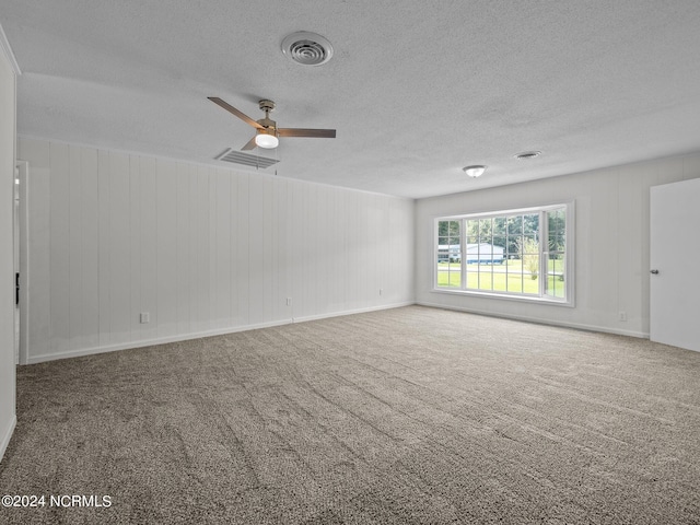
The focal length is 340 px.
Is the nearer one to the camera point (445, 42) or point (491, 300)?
point (445, 42)

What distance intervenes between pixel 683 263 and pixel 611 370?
6.15 feet

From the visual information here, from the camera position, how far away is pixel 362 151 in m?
4.16

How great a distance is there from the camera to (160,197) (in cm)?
445

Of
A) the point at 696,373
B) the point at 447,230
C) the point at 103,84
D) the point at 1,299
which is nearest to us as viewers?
the point at 1,299

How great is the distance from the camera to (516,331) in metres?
4.99

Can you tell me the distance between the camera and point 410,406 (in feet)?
8.50

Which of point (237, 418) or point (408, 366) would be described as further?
point (408, 366)

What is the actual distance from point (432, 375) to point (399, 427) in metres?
1.06

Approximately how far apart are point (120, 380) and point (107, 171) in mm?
2495

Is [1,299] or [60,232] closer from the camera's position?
[1,299]

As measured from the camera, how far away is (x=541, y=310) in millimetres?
5652

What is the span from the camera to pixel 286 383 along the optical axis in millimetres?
3062

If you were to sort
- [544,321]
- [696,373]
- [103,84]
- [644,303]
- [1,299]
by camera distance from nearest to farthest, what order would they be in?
[1,299]
[103,84]
[696,373]
[644,303]
[544,321]

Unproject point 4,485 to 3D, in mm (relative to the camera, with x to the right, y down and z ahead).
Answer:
(-1701, 1097, 1684)

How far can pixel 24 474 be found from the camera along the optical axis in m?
1.77

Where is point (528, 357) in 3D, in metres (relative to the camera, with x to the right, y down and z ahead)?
(1.99, 1.05, 3.80)

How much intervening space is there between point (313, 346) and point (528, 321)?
3.80 metres

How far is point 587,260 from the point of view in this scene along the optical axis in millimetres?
5105

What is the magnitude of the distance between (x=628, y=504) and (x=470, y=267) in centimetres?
552

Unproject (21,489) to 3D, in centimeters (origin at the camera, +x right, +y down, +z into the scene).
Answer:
(-160, 111, 166)

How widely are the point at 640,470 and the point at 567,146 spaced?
3345mm

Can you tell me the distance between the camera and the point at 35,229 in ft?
12.1
